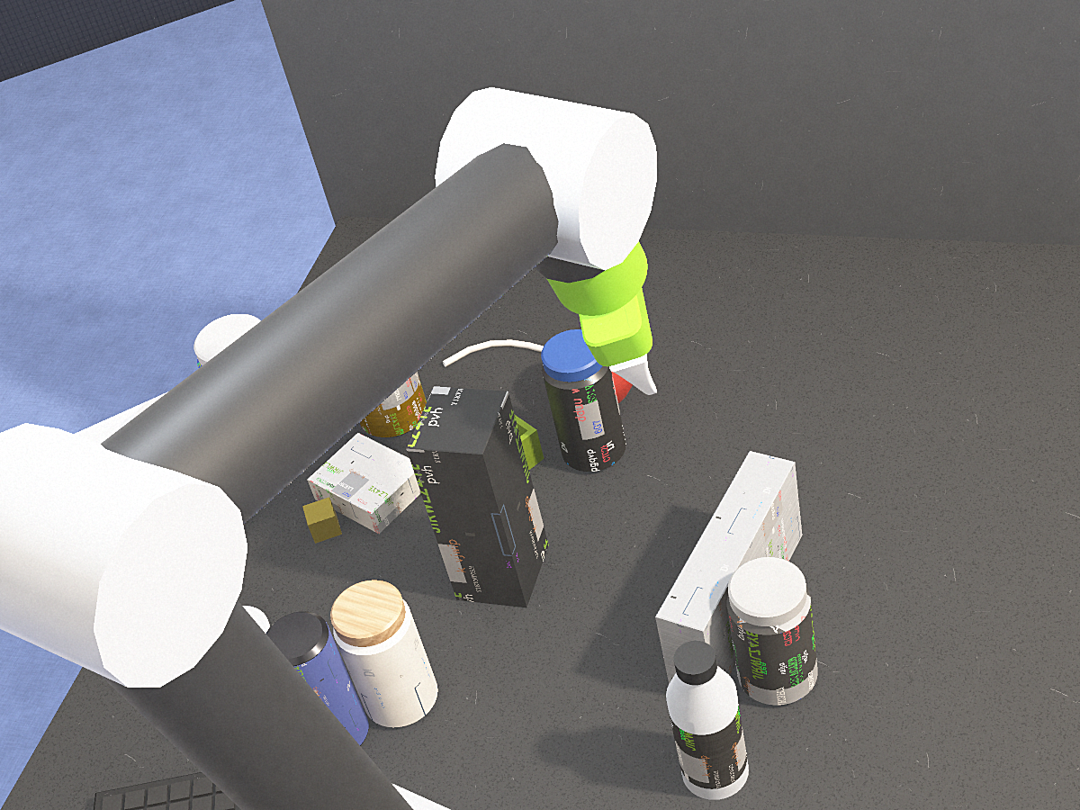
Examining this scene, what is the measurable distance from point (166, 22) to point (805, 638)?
108.44 inches

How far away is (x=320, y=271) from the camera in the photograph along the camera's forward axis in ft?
5.961

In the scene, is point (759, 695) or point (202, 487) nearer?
point (202, 487)

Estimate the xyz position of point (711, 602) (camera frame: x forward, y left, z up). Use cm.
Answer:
(126.5, -13.3, -15.3)

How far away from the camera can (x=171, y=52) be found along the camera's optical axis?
3.501m

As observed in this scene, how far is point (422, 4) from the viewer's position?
1.643m

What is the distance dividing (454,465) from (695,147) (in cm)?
53.5

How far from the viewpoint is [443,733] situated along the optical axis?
1337 mm

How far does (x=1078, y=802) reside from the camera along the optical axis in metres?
1.193

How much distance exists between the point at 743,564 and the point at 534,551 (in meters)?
0.233

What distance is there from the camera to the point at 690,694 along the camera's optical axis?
117.3 centimetres

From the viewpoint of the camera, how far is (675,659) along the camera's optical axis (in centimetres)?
116.9

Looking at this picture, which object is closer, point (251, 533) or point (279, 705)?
point (279, 705)

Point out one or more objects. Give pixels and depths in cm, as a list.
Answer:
- box [724, 547]: 130.2 cm
- bottle [706, 724]: 118.0 cm

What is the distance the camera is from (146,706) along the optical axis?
869 millimetres

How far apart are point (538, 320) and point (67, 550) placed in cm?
96.9

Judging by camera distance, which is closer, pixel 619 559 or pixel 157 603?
pixel 157 603

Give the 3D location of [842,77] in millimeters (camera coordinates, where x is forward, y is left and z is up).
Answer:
(1566, -291, 314)
